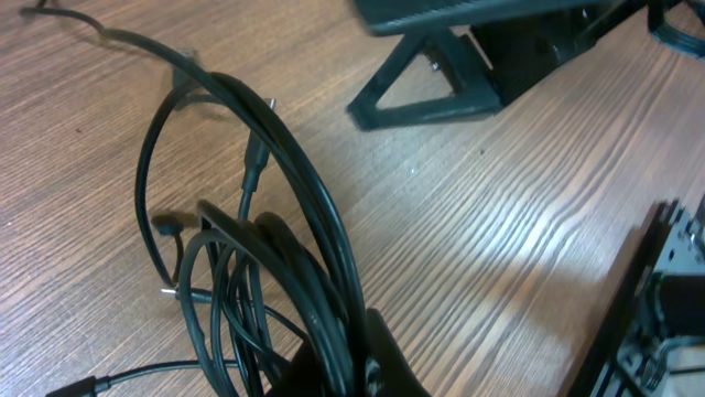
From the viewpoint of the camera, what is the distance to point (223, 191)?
0.835 ft

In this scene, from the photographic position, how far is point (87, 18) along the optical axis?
245 millimetres

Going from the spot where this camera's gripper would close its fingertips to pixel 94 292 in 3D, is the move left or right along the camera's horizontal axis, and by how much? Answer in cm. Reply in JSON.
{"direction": "left", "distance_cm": 15.6}

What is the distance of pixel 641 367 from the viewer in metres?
0.34

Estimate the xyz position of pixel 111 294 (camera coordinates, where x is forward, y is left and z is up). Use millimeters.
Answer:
(217, 148, -58)

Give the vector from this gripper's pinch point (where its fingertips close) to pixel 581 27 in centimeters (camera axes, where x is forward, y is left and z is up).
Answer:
(4.5, -9.1, 10.2)

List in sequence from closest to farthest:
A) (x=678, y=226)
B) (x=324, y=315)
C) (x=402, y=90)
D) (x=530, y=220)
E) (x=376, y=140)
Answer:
(x=324, y=315)
(x=376, y=140)
(x=402, y=90)
(x=530, y=220)
(x=678, y=226)

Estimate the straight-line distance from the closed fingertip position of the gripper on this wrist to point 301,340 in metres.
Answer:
0.17

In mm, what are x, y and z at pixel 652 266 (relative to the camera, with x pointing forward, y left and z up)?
(385, -327, -73)

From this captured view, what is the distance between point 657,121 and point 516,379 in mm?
422

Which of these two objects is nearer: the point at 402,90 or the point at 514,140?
the point at 402,90

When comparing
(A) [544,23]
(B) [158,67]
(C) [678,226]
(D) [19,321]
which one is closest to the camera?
(A) [544,23]

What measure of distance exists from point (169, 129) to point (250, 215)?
82 mm

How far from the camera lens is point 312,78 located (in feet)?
0.98

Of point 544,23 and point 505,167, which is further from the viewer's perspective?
point 505,167

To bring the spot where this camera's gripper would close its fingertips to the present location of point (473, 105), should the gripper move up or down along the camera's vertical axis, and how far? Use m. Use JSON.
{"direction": "up", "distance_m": 0.083}

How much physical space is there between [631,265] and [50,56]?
0.57 meters

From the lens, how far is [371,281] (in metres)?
0.28

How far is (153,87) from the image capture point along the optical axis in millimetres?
252

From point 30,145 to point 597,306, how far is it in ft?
1.65

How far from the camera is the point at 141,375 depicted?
0.21 metres

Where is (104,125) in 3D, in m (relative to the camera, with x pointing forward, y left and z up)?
(0.235, 0.165, 0.049)

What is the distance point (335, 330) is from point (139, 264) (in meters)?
0.20

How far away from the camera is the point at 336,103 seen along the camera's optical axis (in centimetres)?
30.4

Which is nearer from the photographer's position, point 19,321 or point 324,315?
point 324,315

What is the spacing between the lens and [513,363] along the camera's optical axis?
1.039 ft

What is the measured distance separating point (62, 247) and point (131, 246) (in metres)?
0.04
